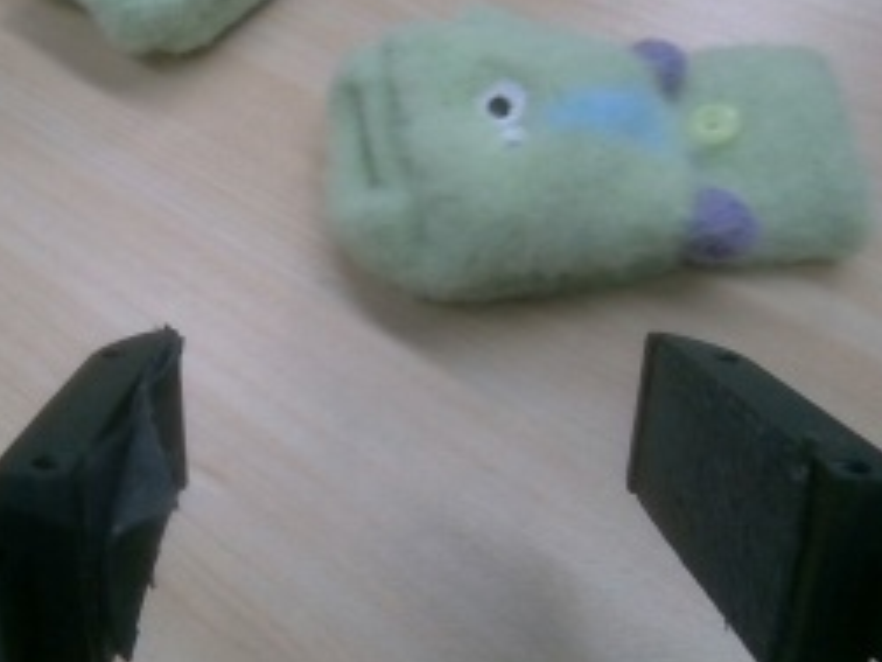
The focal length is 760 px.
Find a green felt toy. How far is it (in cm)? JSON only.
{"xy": [558, 162], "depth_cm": 15.0}
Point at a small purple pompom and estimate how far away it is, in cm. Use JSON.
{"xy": [666, 57], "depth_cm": 17.3}
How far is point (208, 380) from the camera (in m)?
0.15
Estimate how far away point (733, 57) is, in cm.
17.7
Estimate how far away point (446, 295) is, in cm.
15.4
